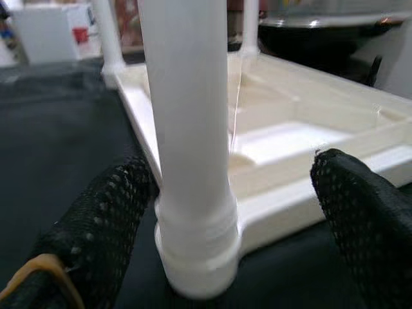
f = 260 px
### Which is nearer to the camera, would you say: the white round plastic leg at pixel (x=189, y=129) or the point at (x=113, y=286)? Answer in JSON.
{"value": "point at (x=113, y=286)"}

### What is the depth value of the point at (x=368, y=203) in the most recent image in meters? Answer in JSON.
{"value_m": 0.067}

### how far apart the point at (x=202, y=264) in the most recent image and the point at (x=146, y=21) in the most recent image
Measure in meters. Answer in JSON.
{"value_m": 0.103}

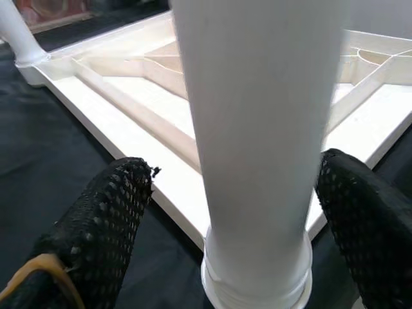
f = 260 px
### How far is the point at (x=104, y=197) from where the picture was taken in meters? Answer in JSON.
{"value_m": 0.066}

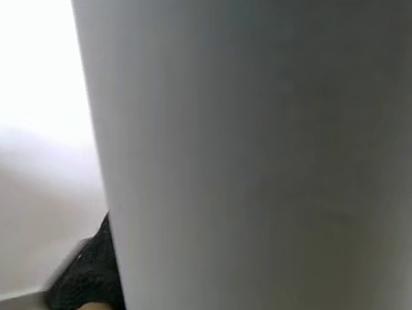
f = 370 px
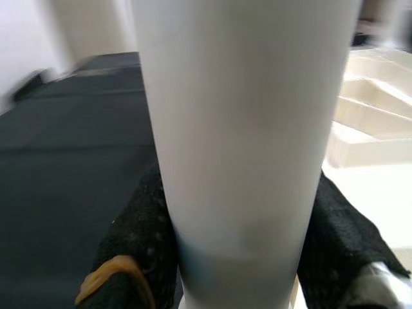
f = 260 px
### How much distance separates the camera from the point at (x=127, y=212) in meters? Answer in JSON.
{"value_m": 0.061}

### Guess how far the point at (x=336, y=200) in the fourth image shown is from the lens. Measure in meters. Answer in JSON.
{"value_m": 0.062}

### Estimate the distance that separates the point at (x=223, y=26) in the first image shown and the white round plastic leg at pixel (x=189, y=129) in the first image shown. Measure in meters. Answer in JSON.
{"value_m": 0.036}

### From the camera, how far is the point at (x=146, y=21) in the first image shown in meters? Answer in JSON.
{"value_m": 0.082}

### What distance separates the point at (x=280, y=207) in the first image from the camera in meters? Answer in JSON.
{"value_m": 0.152}

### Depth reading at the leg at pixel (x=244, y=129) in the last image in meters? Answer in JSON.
{"value_m": 0.049}

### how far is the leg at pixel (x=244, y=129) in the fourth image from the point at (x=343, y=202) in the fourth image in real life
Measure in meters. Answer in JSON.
{"value_m": 0.034}

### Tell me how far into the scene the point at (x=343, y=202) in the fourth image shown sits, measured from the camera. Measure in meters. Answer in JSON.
{"value_m": 0.062}

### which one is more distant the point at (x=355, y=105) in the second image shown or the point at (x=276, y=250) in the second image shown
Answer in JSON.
{"value": "point at (x=355, y=105) in the second image shown"}

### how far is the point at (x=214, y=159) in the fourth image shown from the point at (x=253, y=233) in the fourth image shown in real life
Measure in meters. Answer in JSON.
{"value_m": 0.018}

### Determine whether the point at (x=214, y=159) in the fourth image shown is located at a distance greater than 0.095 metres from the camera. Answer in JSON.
{"value": false}

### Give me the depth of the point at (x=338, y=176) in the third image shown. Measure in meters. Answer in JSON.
{"value_m": 0.043}

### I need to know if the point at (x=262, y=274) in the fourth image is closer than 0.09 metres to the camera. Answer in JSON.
{"value": true}

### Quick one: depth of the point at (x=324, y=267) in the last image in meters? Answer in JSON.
{"value_m": 0.058}

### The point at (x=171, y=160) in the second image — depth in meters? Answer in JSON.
{"value_m": 0.198}

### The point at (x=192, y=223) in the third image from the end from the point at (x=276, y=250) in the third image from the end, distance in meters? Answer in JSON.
{"value_m": 0.083}

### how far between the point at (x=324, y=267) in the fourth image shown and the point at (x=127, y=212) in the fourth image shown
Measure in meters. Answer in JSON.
{"value_m": 0.047}

